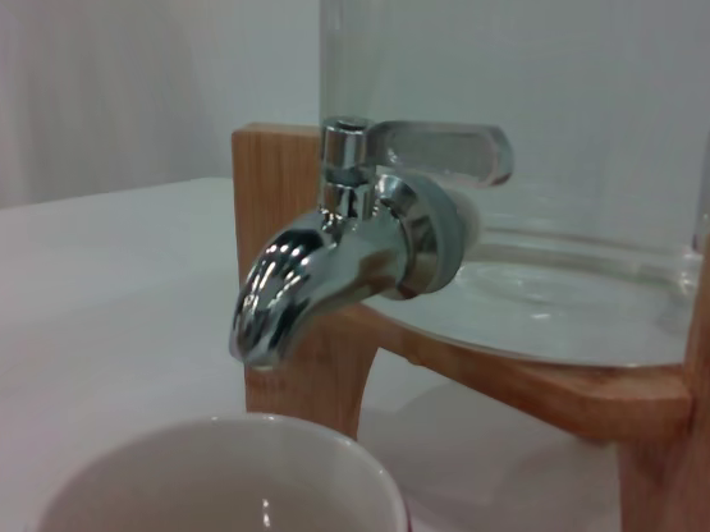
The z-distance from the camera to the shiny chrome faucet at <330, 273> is 7.3 in.
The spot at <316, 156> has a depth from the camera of 10.7 in.
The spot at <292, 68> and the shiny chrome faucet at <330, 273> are 18.4 in apart.
